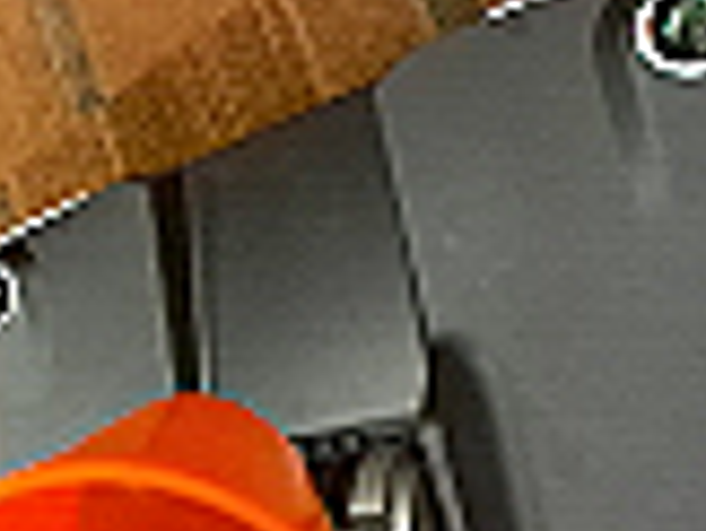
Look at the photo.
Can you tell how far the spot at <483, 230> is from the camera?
480 mm

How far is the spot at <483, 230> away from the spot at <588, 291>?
67 mm

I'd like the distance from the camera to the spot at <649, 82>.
447 mm

